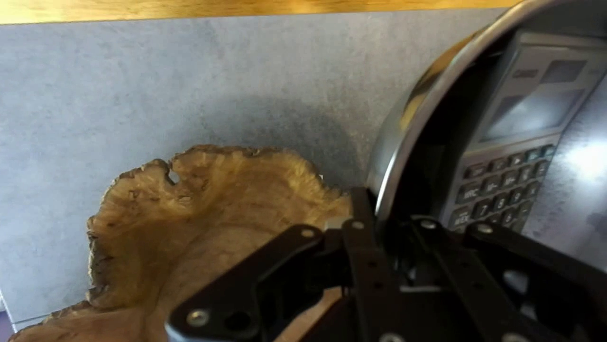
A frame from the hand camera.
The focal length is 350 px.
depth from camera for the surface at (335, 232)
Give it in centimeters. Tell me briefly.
12.6cm from the camera.
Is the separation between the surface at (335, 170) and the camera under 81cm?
Yes
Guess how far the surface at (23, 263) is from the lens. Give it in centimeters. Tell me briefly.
Roughly 27.7cm from the viewpoint.
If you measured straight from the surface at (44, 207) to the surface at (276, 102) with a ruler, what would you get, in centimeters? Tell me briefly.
Close to 20.2cm.
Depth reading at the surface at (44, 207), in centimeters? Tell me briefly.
The camera is 27.2cm from the surface at (44, 207).
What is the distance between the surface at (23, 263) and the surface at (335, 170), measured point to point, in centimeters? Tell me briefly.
Just about 27.2cm.
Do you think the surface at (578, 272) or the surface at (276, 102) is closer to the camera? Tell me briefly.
The nearer one is the surface at (578, 272).
